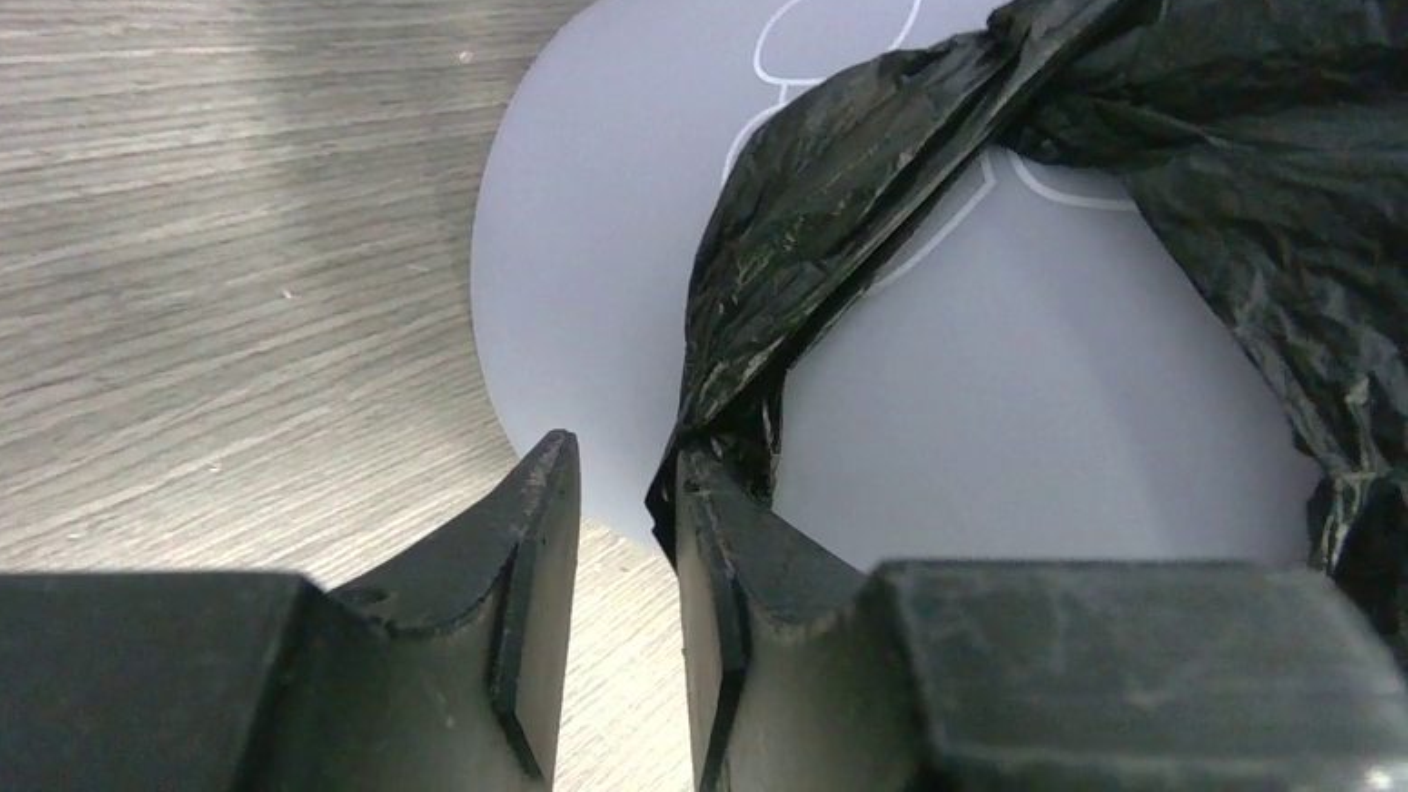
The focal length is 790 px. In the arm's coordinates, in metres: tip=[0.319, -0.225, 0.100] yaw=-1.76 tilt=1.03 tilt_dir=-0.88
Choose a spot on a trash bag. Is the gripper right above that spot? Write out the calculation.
Trash bag: at (1185, 64)
Where the gripper would land: (391, 395)
Gap right in the picture ≈ 0.012 m
Gap up in the picture ≈ 0.061 m
Picture right, in the arm's axes = (cos(yaw), sin(yaw)) = (cos(-1.76), sin(-1.76)) = (-0.188, -0.982)
Picture up, in the arm's axes = (-sin(yaw), cos(yaw)) = (0.982, -0.188)
Move = gap right · picture right + gap up · picture up = 0.012 · (-0.188, -0.982) + 0.061 · (0.982, -0.188) = (0.058, -0.023) m
New position = tip + move = (0.319, -0.225) + (0.058, -0.023) = (0.377, -0.248) m
Length of the move = √(0.058² + (-0.023)²) = 0.062 m
Lined up (within 0.02 m)? 0.062 ≥ 0.02, so no
